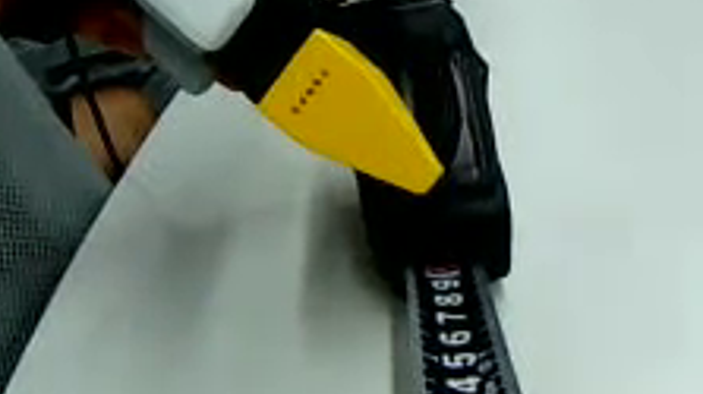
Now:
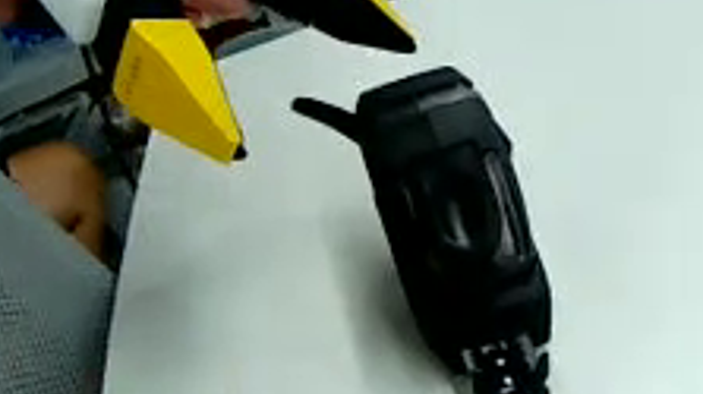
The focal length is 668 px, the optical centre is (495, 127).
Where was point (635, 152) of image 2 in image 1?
[644, 131]
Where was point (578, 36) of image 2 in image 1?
[623, 25]
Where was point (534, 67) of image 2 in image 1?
[570, 47]
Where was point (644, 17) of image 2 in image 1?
[695, 15]
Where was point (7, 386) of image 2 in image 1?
out of view
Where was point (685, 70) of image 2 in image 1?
out of view
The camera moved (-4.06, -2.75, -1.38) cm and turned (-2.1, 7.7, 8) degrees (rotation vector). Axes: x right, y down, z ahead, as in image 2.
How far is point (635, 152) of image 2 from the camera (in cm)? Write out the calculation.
Match in image 1: (644, 131)
Lens distortion: small
Without the rotation = (644, 131) rotated by (2.1, -7.7, -8) degrees = (550, 93)
Parallax in x = 550 - 635 = -85 px
Pixels from centre = 550 - 495 = 55 px
Depth = (focal length * move right - pixels from centre * move ahead) / parallax = (668 * (-4.06) - 55 * (-1.38)) / (-85) = (-2712.08 - (-75.9)) / (-85) = -2636.18 / (-85) = 31.0 cm
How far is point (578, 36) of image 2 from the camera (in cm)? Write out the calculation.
Match in image 1: (623, 25)
Lens distortion: small
Without the rotation = (623, 25) rotated by (2.1, -7.7, -8) degrees = (516, -9)
Parallax in x = 516 - 578 = -62 px
Pixels from centre = 516 - 495 = 21 px
Depth = (focal length * move right - pixels from centre * move ahead) / parallax = (668 * (-4.06) - 21 * (-1.38)) / (-62) = (-2712.08 - (-28.98)) / (-62) = -2683.1 / (-62) = 43.3 cm
